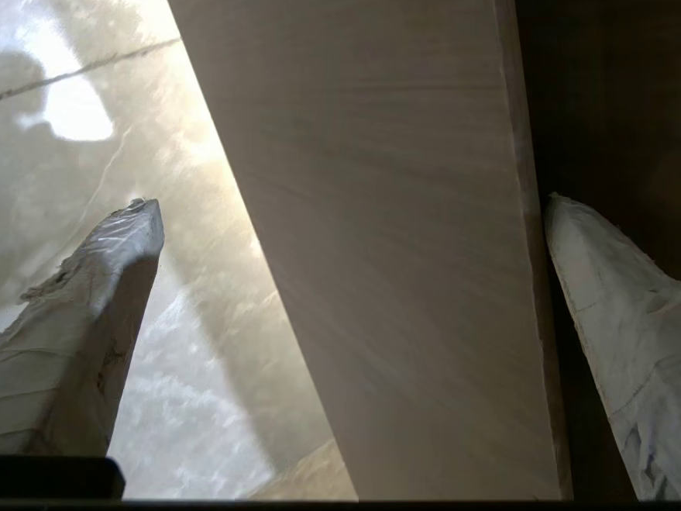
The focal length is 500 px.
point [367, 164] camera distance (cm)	15.7
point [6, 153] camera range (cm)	45.0
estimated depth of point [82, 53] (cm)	45.1
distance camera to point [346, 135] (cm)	16.1
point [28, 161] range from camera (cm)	46.0
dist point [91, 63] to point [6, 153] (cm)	11.8
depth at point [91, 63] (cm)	45.6
